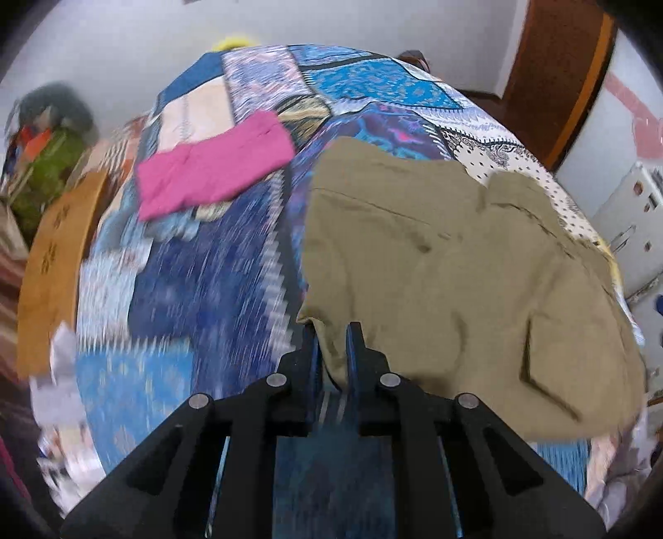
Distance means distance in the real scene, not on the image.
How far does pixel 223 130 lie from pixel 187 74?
0.992ft

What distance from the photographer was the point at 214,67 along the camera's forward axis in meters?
0.421

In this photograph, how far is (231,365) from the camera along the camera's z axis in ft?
0.504

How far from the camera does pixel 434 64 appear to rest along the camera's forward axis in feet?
4.155

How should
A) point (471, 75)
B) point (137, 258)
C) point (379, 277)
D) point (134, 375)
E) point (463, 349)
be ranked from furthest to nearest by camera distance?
point (471, 75)
point (137, 258)
point (134, 375)
point (379, 277)
point (463, 349)

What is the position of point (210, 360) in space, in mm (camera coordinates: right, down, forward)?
(-88, 67, 160)

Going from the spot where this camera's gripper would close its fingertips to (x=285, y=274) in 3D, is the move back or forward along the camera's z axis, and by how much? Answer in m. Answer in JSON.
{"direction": "forward", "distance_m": 0.042}

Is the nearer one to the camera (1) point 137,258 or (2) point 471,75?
(1) point 137,258

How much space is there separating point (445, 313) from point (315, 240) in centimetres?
8.7

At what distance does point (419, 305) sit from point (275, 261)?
10.4 cm

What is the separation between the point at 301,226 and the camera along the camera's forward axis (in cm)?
19.1

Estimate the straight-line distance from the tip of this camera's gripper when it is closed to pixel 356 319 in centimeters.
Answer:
1.5

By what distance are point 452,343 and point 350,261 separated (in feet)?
0.242

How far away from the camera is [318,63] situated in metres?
0.462

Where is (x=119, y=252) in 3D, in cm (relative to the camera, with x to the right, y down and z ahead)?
(-27.4, -1.9, 24.1)

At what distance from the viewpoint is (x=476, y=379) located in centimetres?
10.7

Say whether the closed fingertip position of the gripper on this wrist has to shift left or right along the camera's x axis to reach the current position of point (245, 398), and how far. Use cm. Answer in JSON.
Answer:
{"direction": "left", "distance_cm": 2.6}

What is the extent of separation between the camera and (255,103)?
0.397 metres

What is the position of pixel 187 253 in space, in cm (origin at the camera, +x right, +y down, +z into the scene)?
(-16.2, -1.6, 25.1)

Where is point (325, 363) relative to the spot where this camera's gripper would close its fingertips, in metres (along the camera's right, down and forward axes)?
(-0.003, 0.009, -0.021)

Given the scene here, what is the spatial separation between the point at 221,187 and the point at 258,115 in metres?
0.160

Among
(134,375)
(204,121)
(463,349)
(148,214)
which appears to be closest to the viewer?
(463,349)

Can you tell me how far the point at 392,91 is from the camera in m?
0.378

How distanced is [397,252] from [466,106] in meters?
0.418

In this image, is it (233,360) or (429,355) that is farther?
(233,360)

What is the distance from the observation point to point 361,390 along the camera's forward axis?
0.071 metres

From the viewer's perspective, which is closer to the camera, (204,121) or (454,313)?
(454,313)
